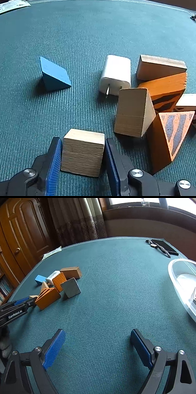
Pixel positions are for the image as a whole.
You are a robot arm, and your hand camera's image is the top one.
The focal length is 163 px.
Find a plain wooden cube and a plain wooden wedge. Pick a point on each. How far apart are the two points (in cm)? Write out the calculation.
Plain wooden cube: pixel (83, 153), depth: about 11.2 cm
Plain wooden wedge: pixel (134, 112), depth: about 12.4 cm
Gap across the image: about 5.0 cm
Depth gap = 12.4 - 11.2 = 1.2 cm
Distance = sqrt(gap across the image^2 + depth gap^2) = sqrt(5.0^2 + 1.2^2) = 5.1 cm
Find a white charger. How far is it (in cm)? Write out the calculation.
Position in the image: (116, 75)
Edges: (102, 73), (131, 79)
Span in pixels = sqrt((131 - 102)^2 + (79 - 73)^2) = 30 px
True span: about 2.9 cm
Distance from the camera = focal length * true span / span in pixels = 163 * 2.9 / 30 = 15.8 cm
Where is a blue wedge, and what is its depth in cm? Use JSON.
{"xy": [55, 74], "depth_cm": 16.3}
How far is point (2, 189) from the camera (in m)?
0.068
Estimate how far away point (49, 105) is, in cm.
15.7
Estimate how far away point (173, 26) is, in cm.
30.6
